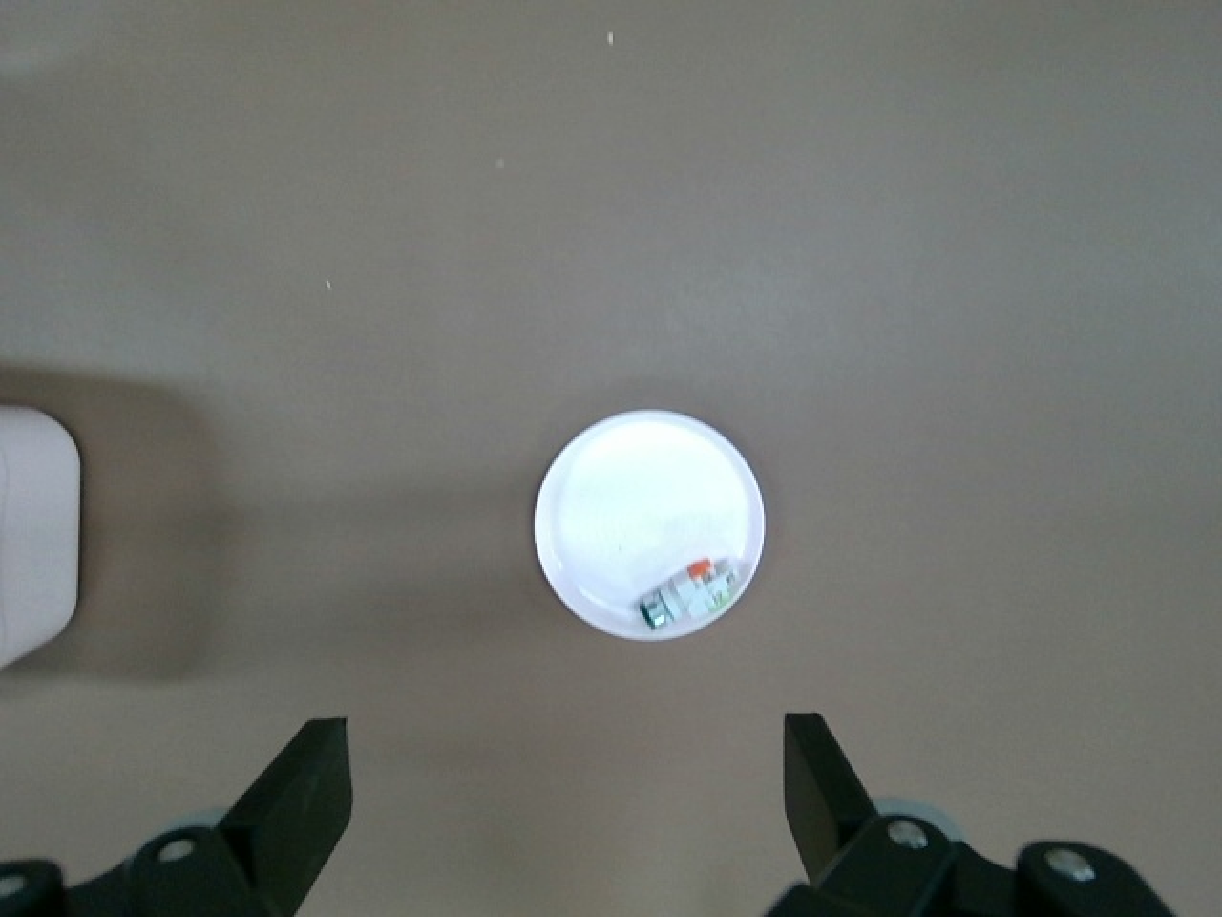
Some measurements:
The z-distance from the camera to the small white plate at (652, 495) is 60.3 cm.
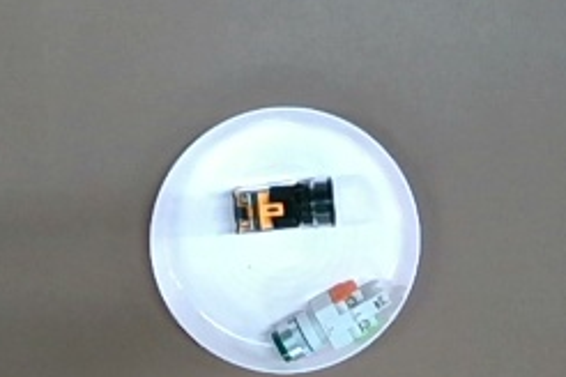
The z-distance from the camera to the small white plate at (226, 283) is 62.5 cm.
